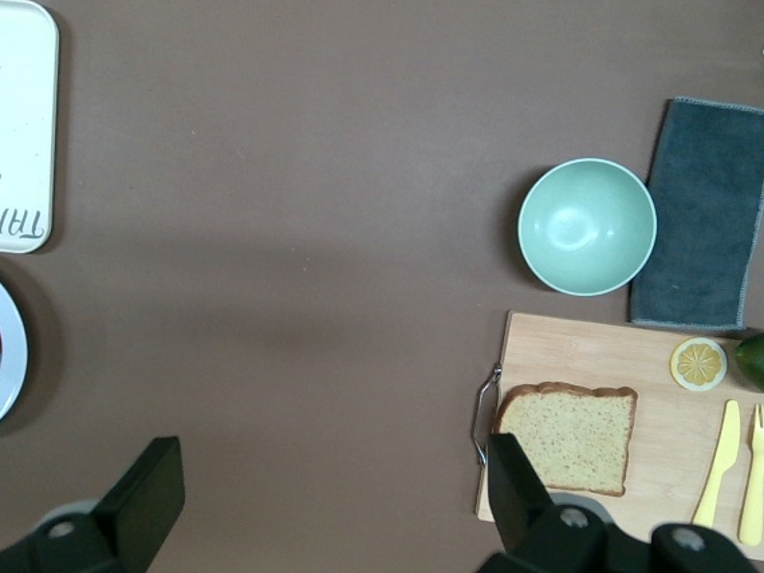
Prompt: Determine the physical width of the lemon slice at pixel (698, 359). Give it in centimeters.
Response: Approximately 6.1 cm.

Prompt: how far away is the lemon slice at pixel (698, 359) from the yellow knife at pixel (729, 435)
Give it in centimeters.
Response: Approximately 9.3 cm.

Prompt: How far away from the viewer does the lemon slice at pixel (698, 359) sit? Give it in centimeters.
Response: Approximately 54.9 cm.

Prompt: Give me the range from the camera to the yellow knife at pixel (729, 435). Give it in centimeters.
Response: Approximately 55.7 cm.

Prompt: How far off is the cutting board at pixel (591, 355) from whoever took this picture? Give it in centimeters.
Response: Approximately 55.5 cm.

